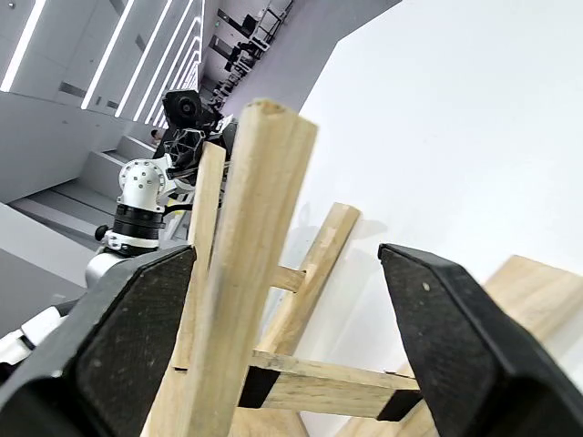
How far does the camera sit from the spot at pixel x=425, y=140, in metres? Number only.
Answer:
0.298
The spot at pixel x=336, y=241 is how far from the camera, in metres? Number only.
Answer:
0.334
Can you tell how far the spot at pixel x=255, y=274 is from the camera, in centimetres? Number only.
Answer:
8.8
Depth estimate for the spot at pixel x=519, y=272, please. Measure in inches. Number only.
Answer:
6.1
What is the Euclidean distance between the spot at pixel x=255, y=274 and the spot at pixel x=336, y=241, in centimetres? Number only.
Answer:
25.5
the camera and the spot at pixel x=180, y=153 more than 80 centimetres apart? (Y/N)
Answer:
N
